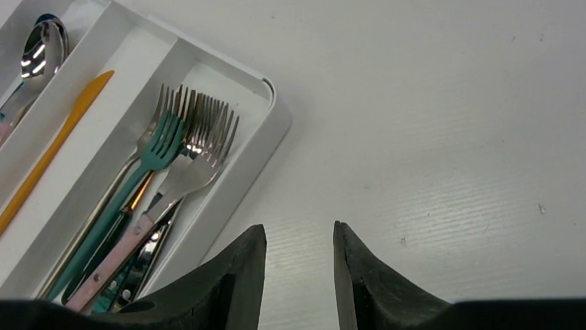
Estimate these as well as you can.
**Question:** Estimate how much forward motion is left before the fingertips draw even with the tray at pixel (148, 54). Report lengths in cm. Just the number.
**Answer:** 22.4

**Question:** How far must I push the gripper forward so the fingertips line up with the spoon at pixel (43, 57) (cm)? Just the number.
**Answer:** 21.6

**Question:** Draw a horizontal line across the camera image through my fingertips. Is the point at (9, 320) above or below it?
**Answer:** Below

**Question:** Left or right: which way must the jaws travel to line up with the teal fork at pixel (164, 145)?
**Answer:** left

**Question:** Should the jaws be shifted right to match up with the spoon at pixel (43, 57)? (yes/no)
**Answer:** No

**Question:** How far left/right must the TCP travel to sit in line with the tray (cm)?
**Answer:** left: 13.7

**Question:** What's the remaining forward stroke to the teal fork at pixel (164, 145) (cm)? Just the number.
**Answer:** 13.8

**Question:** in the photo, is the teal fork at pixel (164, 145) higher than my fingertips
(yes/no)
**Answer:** Yes

